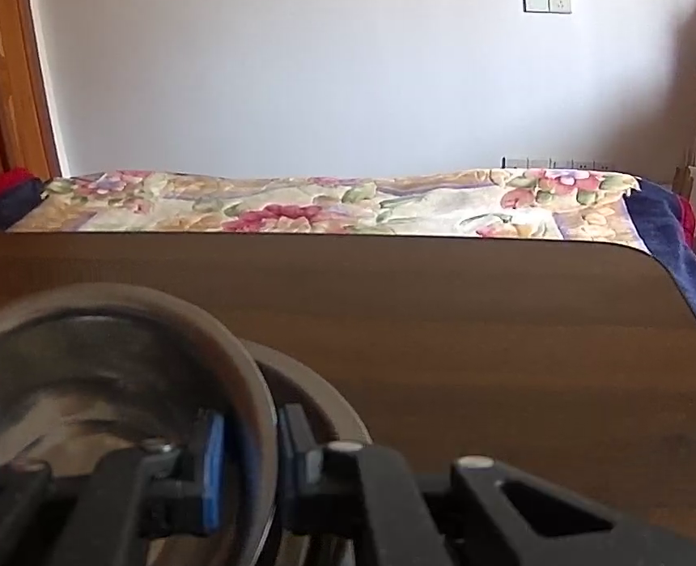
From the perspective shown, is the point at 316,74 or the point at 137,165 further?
the point at 137,165

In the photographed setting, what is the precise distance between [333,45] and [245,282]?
176.7 cm

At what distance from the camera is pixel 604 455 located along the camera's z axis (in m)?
0.22

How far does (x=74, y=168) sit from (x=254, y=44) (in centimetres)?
95.1

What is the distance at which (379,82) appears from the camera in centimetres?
197.8

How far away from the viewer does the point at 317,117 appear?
2.06 metres

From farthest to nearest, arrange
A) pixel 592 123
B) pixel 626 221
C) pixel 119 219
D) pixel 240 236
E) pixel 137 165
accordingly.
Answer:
1. pixel 137 165
2. pixel 592 123
3. pixel 119 219
4. pixel 626 221
5. pixel 240 236

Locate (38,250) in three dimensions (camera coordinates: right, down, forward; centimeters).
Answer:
(-25.3, -2.7, 44.6)

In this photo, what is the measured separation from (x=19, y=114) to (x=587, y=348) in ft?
7.51

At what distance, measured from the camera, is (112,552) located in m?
0.07

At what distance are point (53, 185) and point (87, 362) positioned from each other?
136.3 cm

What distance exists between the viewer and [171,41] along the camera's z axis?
2.00 meters

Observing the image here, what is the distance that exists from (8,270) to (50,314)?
0.31 meters

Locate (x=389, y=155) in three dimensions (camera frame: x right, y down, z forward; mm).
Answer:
(153, -448, 2086)

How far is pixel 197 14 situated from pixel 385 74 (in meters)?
0.70

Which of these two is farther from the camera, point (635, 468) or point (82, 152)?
point (82, 152)

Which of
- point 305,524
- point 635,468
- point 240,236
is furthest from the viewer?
point 240,236

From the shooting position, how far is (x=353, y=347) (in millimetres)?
302

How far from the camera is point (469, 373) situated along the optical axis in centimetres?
27.9

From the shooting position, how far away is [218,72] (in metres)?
2.04

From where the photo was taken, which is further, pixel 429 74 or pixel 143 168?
pixel 143 168

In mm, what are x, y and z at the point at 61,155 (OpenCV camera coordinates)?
(-1183, -539, 2259)

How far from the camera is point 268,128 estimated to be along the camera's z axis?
210.7 centimetres
